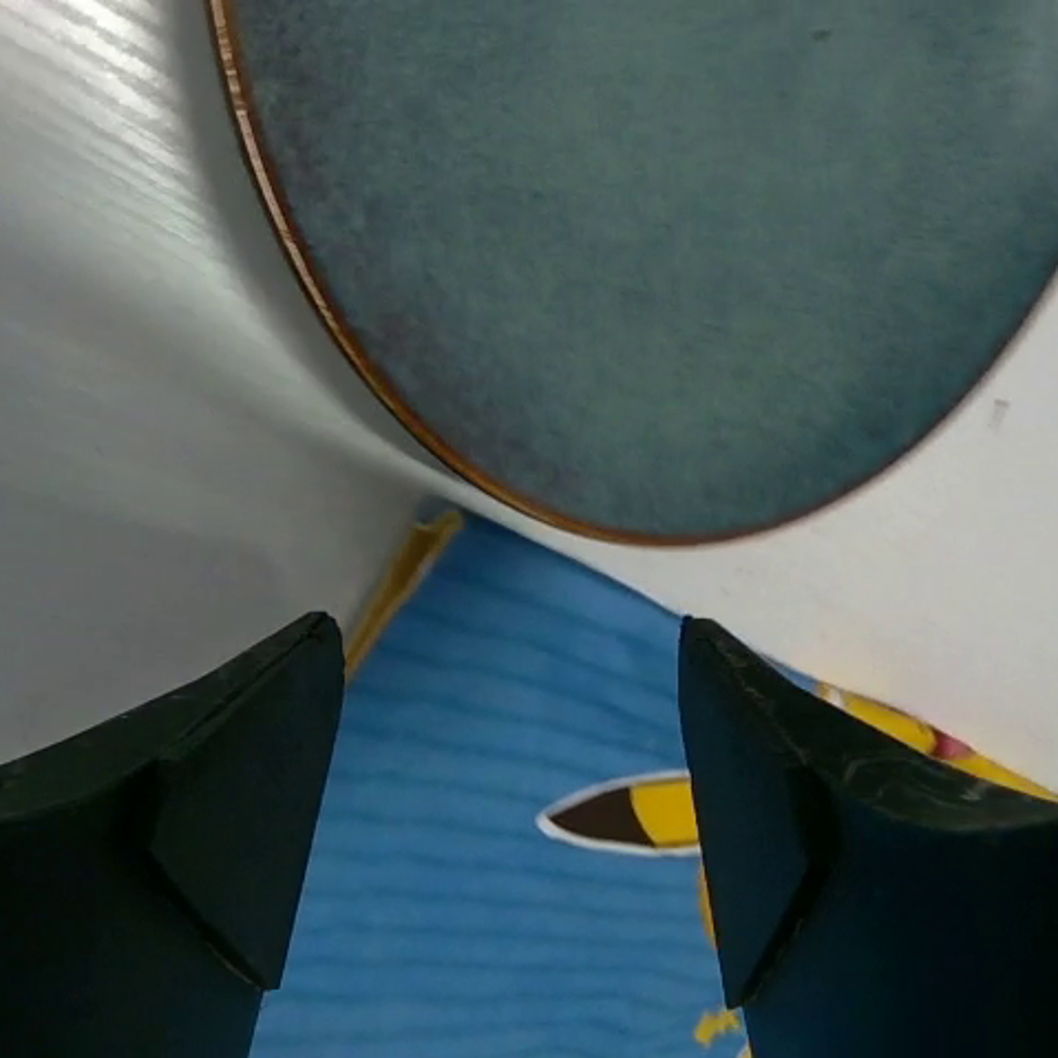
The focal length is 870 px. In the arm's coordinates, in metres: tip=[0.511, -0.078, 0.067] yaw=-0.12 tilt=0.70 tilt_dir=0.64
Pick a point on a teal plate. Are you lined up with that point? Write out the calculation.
Teal plate: pixel (670, 263)
Spot straight below the gripper: (401, 540)
Gap right in the picture ≈ 0.058 m
Gap up in the picture ≈ 0.055 m
Picture right, in the arm's axes = (cos(yaw), sin(yaw)) = (cos(-0.12), sin(-0.12)) = (0.993, -0.120)
Picture up, in the arm's axes = (-sin(yaw), cos(yaw)) = (0.120, 0.993)
Move = gap right × picture right + gap up × picture up = 0.058 × (0.993, -0.120) + 0.055 × (0.120, 0.993) = (0.064, 0.048) m
Goal = tip + move = (0.511, -0.078) + (0.064, 0.048) = (0.575, -0.030) m
Distance to move = √(0.064² + 0.048²) = 0.080 m
Lined up (within 0.02 m)? 0.080 ≥ 0.02, so no
